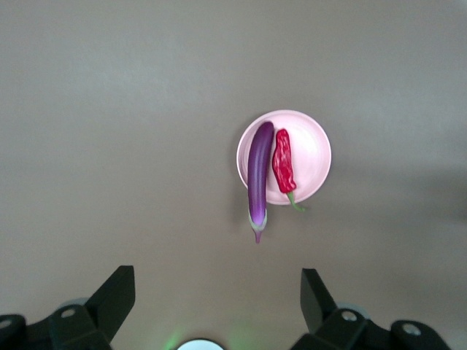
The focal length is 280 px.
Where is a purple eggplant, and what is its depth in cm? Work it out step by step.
Location: (261, 144)
Endpoints: (254, 231), (262, 123)
Size in the image = √((262 - 254)² + (231 - 123)²) = 108 px
Actual size ≈ 22.0 cm
Distance from the camera = focal length · actual size / size in the image = 280 · 22.0 / 108 = 57.0 cm
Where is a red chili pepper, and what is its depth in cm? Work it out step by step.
Location: (282, 169)
Endpoints: (276, 133), (292, 205)
Size in the image = √((292 - 276)² + (205 - 133)²) = 74 px
Actual size ≈ 15.7 cm
Distance from the camera = focal length · actual size / size in the image = 280 · 15.7 / 74 = 59.4 cm
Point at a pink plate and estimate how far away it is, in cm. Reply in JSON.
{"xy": [310, 146], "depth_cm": 61.1}
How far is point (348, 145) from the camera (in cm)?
61.6
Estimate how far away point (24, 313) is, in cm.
70.4
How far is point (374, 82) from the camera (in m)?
0.589
